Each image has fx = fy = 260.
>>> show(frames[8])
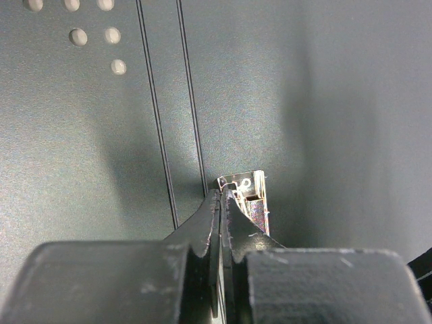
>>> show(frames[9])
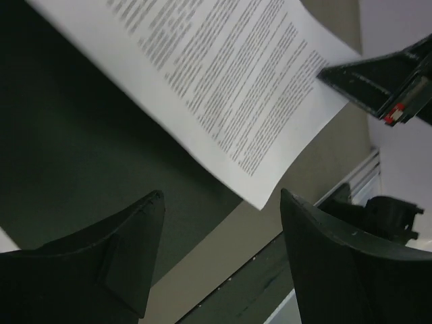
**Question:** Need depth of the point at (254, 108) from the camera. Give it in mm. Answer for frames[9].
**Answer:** Approx. 292 millimetres

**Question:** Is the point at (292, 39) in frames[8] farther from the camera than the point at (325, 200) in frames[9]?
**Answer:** Nope

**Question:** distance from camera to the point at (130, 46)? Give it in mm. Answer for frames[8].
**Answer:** Approx. 131 millimetres

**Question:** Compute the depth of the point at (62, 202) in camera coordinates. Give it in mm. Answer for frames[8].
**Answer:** Approx. 137 millimetres

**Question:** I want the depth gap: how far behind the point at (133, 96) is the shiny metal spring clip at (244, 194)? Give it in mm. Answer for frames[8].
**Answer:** Approx. 23 millimetres

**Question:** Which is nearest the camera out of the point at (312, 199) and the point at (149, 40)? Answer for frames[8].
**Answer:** The point at (149, 40)

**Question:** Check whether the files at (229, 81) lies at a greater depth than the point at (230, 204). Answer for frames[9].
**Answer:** Nope

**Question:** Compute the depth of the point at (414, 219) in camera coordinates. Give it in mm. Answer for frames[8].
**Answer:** Approx. 196 millimetres

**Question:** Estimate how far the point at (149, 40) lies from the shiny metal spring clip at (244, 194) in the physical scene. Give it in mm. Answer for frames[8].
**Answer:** Approx. 99 millimetres

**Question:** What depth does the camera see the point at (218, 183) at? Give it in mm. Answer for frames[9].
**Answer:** Approx. 358 millimetres

